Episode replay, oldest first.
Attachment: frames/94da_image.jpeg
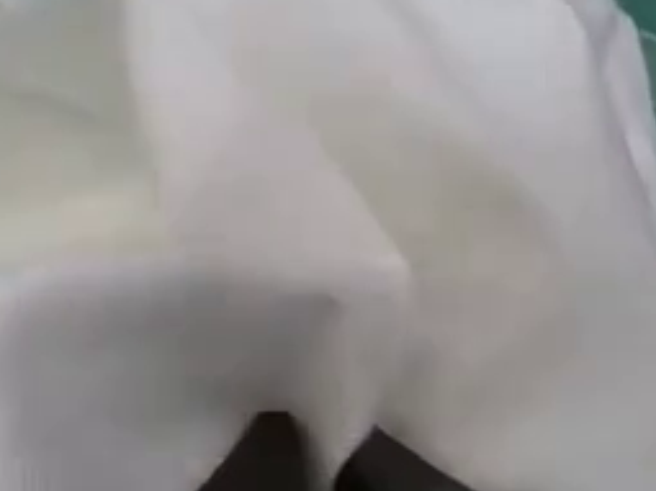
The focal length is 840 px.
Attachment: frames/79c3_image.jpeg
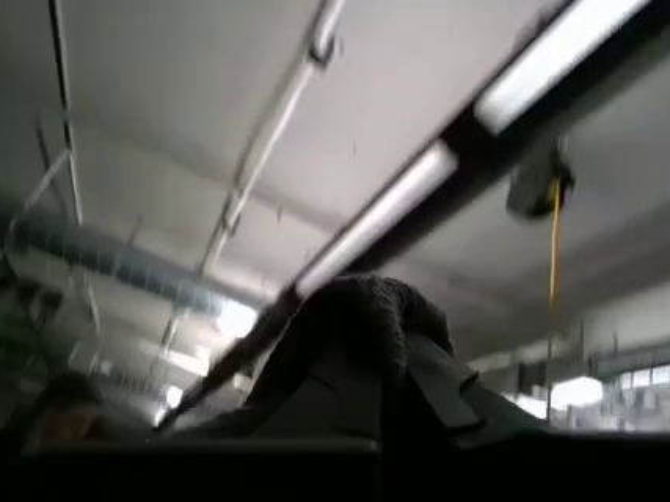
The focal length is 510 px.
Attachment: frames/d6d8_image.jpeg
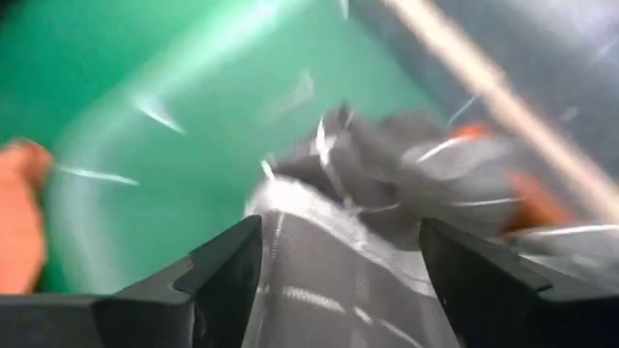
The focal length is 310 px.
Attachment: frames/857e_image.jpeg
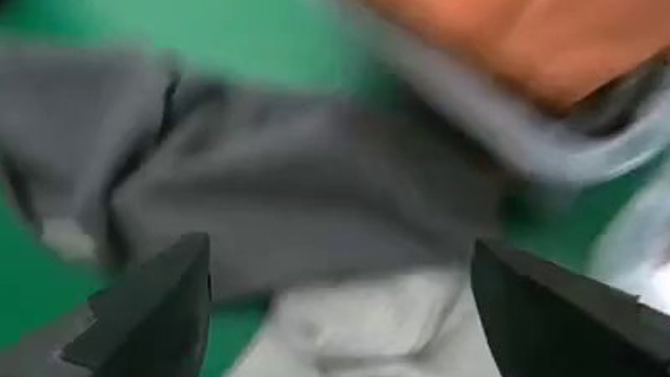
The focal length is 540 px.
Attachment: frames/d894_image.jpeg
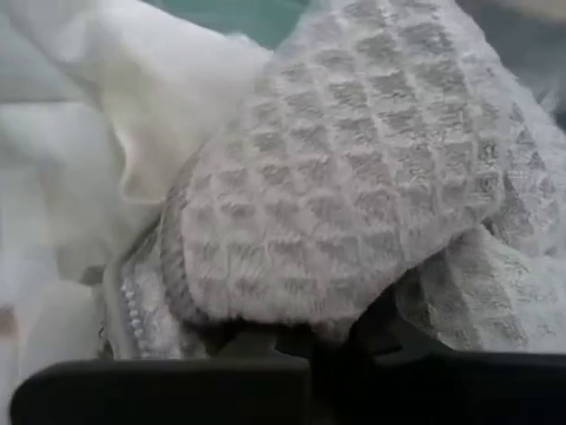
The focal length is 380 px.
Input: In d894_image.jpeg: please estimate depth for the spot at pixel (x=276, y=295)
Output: approx. 7.6 cm
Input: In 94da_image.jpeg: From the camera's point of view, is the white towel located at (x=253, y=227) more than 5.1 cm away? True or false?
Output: true
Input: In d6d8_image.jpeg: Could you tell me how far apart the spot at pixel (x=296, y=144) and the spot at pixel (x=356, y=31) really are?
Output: approx. 11.0 cm
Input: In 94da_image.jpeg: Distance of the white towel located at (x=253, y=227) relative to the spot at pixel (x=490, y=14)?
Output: approx. 5.3 cm
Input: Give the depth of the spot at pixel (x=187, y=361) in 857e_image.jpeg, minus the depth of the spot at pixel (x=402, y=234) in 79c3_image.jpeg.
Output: -128.6 cm
